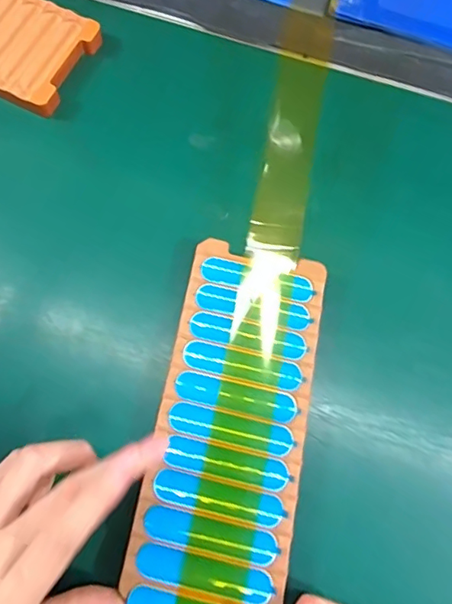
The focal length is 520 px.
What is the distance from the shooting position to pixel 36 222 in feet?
0.977

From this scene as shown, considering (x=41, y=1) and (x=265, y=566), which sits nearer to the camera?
(x=265, y=566)

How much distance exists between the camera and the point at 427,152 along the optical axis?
0.341 m

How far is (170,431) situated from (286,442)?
58 mm

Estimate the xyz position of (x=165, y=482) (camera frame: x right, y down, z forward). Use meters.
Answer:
(-0.031, 0.084, 0.266)

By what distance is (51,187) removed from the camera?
302 millimetres

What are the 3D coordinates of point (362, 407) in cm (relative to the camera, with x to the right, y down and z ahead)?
(7.3, 5.4, 30.3)

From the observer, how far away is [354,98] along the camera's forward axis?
1.098 ft

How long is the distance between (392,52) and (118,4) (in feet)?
0.652

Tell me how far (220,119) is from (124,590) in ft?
0.851

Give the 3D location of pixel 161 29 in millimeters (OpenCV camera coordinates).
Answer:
(-46, -195, 338)

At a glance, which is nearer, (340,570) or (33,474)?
(33,474)

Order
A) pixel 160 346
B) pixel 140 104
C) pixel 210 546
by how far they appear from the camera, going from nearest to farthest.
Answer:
pixel 210 546 → pixel 160 346 → pixel 140 104

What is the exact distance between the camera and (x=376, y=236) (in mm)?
328

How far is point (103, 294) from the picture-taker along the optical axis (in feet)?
0.977

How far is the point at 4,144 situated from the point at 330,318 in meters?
0.225

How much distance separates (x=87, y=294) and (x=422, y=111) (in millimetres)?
253

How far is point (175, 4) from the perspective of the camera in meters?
0.342

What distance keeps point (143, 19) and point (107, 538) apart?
1.059ft

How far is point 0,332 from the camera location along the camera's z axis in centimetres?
28.6

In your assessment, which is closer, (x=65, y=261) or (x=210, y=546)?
(x=210, y=546)

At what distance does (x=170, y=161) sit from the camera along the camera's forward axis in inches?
12.42

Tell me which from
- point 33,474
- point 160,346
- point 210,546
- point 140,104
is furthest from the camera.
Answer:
point 140,104
